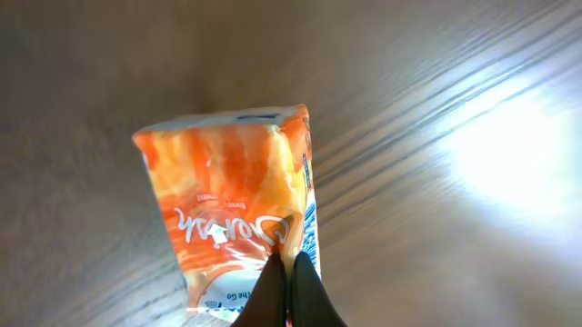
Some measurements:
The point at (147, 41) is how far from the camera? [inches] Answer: approximately 4.4 inches
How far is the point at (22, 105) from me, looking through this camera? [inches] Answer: approximately 4.5 inches
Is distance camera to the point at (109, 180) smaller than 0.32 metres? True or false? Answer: true
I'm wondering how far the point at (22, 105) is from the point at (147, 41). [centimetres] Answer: approximately 5.6 centimetres
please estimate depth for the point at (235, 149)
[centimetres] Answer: approximately 8.2 centimetres
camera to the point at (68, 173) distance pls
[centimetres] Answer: approximately 12.5 centimetres
